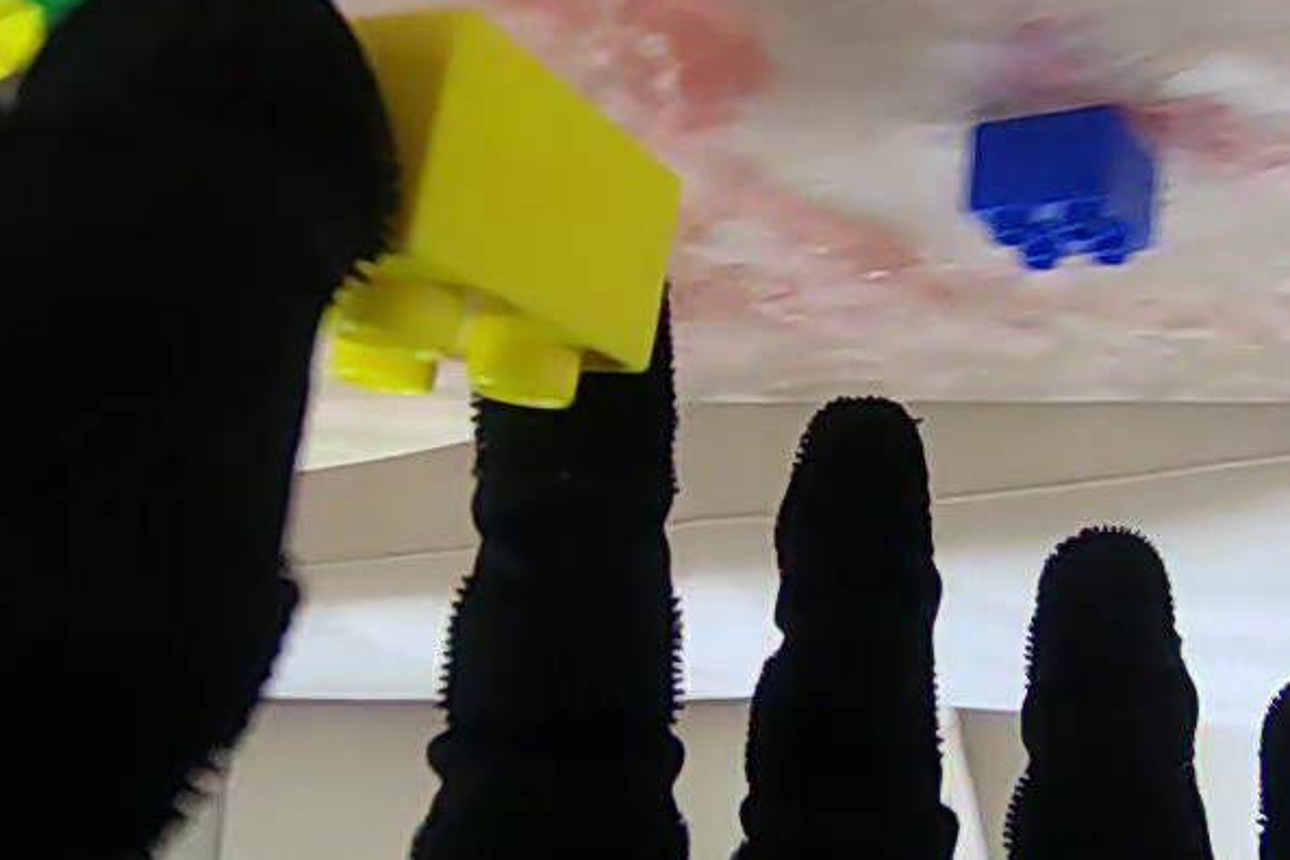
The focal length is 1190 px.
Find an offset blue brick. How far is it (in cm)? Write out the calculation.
Position in the image: (1067, 168)
Opposite edges: (968, 196), (1156, 181)
Size in the image = √((1156 − 968)² + (196 − 181)²) = 189 px
Physical size ≈ 4.1 cm
Depth = focal length × physical size / size in the image = 1190 × 4.1 / 189 = 25.8 cm
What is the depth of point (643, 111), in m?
0.263
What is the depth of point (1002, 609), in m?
0.458
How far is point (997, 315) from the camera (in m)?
0.379
